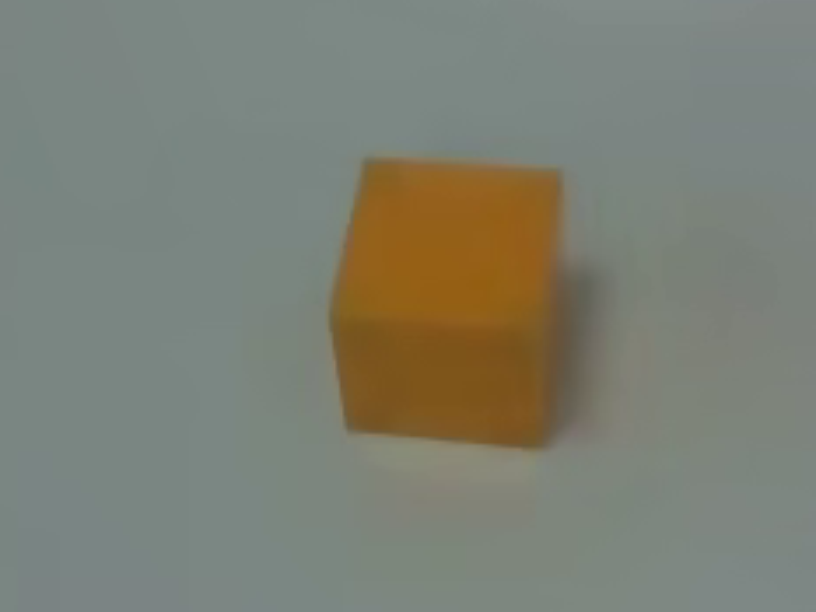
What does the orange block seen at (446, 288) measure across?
I'd put it at 1.6 inches.
